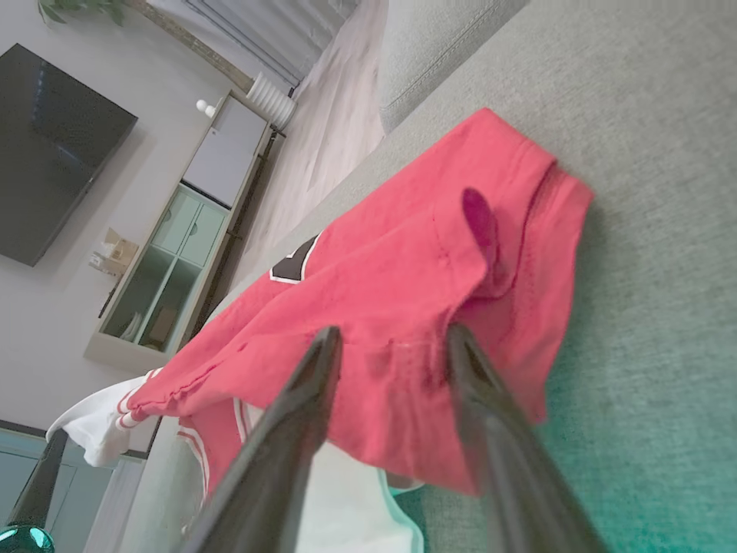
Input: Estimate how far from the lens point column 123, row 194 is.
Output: 96.8in, roughly.
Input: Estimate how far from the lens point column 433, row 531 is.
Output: 4.7in, roughly.
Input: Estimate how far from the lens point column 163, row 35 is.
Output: 123.7in, roughly.
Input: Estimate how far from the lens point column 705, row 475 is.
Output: 2.9in, roughly.
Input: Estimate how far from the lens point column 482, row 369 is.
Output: 3.4in, roughly.
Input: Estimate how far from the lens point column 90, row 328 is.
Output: 80.9in, roughly.
